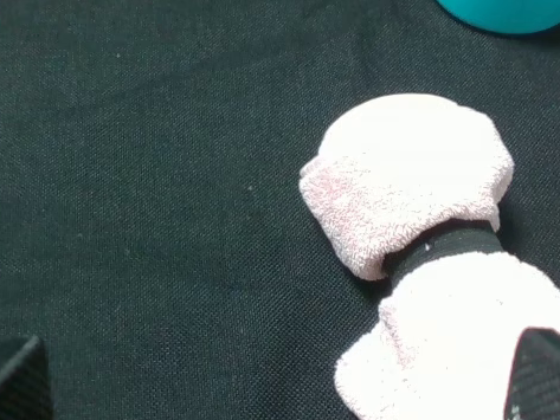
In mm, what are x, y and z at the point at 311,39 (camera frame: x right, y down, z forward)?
(21, -112, 474)

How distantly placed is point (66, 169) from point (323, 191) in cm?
15.6

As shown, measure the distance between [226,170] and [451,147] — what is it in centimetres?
14.2

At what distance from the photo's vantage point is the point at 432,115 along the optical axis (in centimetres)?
33.2

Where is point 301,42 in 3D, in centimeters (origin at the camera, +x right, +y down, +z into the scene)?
(1.4, -11.0, 47.2)

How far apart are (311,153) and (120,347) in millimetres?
158

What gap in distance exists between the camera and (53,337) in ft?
1.182

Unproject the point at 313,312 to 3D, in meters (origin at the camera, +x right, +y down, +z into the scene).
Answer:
(0.017, 0.053, 0.373)

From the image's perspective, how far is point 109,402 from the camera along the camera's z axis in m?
0.345

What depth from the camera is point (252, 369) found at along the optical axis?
35.6 centimetres

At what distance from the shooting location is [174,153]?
0.422 m

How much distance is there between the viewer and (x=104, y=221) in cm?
39.6

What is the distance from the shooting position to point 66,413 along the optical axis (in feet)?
1.121

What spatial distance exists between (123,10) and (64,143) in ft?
0.374

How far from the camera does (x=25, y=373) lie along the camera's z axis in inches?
3.97

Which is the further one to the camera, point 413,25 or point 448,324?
point 413,25

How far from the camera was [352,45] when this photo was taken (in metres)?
0.472

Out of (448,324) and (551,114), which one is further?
(551,114)

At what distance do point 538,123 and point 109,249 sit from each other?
0.872ft

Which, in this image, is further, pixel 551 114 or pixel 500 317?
pixel 551 114

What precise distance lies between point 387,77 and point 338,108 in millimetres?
41
